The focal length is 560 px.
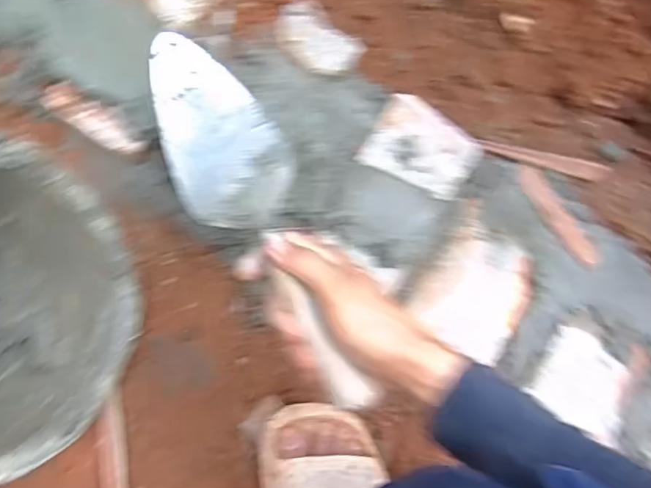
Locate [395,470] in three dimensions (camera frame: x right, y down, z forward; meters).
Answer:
(0.073, 0.247, 0.636)

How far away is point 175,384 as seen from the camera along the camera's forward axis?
1.911 ft

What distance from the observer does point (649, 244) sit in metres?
0.676

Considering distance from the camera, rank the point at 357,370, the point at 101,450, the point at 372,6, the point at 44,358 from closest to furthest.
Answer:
1. the point at 357,370
2. the point at 44,358
3. the point at 101,450
4. the point at 372,6

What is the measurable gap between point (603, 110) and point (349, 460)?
434mm

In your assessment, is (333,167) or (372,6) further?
(372,6)

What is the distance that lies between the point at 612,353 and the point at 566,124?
0.824ft

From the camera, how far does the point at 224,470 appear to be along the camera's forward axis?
586mm

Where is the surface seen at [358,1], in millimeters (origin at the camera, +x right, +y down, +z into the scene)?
(34, -265, 622)

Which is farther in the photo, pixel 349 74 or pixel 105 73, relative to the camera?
pixel 349 74

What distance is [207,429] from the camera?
0.586 metres

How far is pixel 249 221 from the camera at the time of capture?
0.459 meters

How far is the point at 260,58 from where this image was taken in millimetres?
588

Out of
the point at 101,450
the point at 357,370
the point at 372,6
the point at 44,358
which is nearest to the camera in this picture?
the point at 357,370

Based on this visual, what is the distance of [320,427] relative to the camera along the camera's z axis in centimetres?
58.5

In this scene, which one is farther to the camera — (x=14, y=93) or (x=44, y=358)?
(x=14, y=93)

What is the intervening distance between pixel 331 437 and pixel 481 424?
0.243m

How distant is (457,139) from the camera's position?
0.633 metres

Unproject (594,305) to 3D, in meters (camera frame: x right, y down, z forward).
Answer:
(0.286, 0.066, 0.653)

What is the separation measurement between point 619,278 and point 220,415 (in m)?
0.454

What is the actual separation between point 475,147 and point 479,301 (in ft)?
0.540

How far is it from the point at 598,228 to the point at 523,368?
0.172 metres

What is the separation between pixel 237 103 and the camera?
0.446 m
